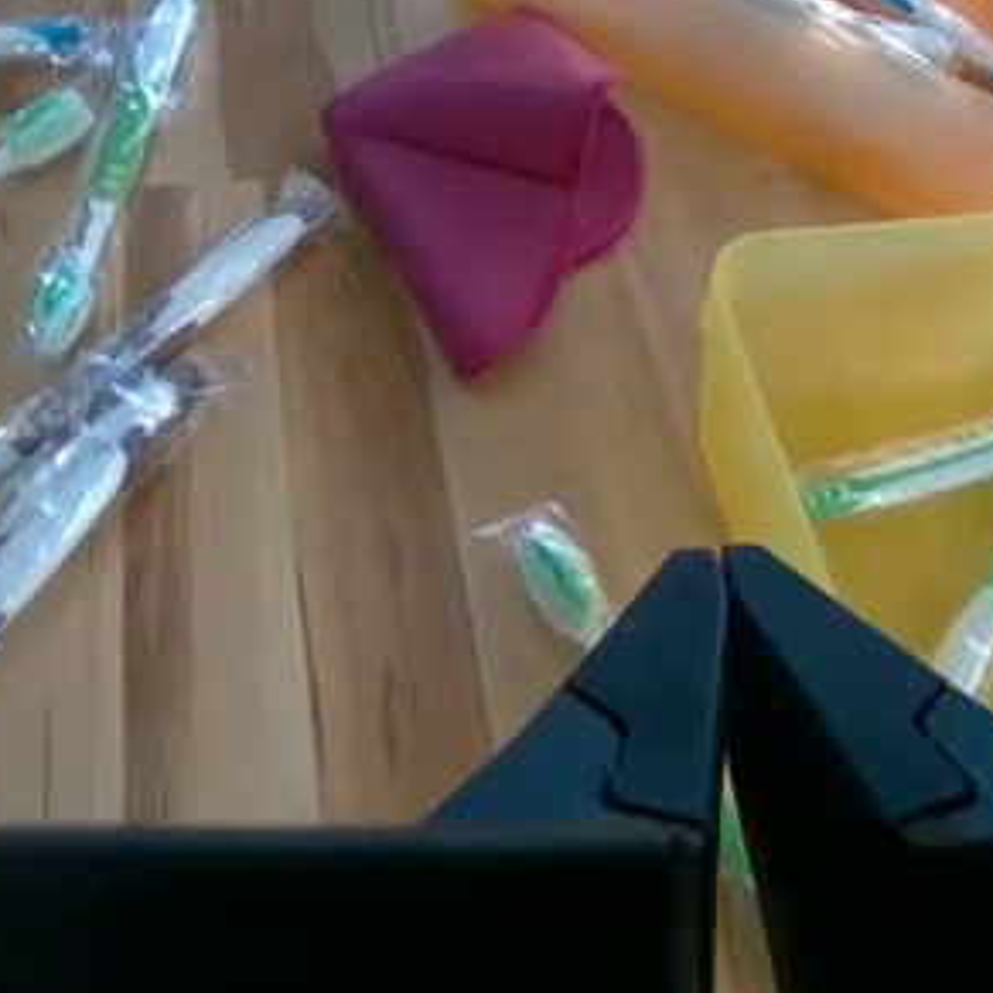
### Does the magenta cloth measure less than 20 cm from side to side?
yes

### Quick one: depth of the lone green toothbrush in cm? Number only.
29.1

